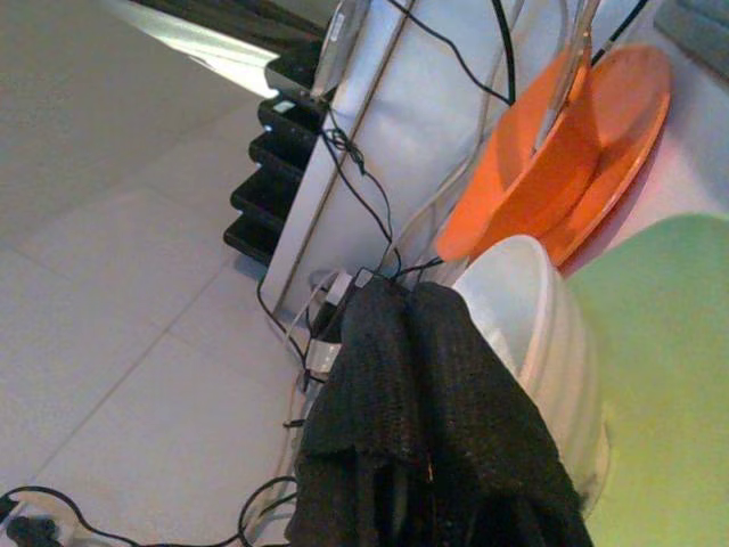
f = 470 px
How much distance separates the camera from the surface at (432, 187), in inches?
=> approximately 23.2 inches
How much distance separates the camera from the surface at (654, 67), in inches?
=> approximately 12.0 inches
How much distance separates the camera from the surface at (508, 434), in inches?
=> approximately 2.4 inches
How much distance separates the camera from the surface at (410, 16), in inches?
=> approximately 18.1 inches
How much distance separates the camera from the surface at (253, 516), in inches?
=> approximately 22.4 inches
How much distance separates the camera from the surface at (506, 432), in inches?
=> approximately 2.4 inches
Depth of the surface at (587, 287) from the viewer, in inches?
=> approximately 9.3 inches
